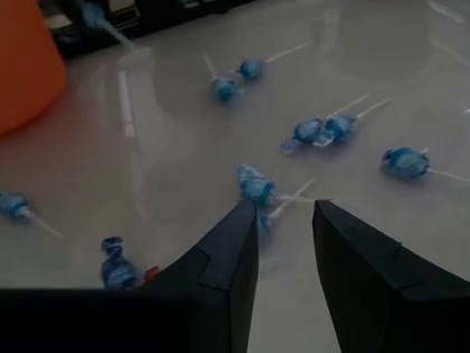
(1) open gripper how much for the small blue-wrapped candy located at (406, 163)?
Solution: About 3.0 centimeters, judging by the image.
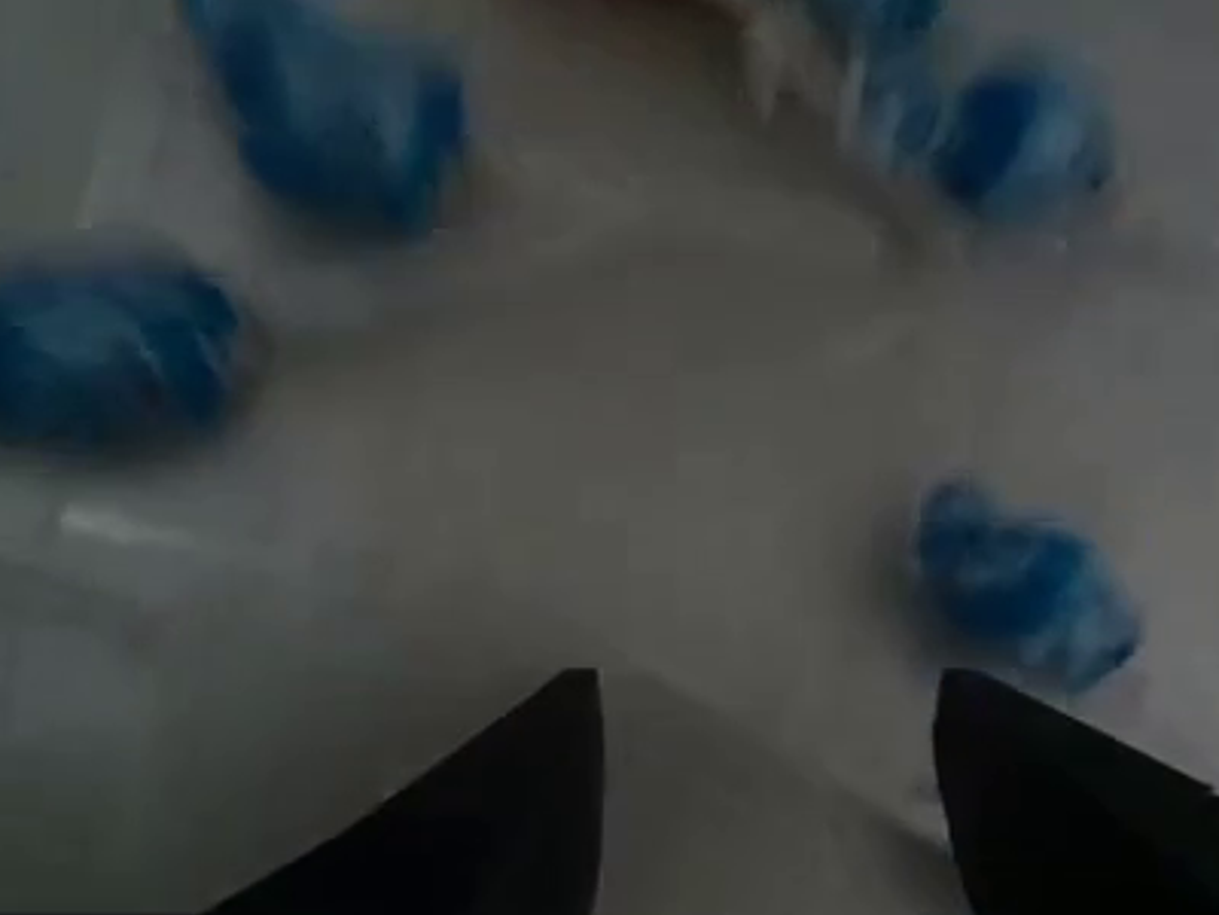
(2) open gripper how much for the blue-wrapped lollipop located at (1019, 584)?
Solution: About 1.8 centimeters, judging by the image.
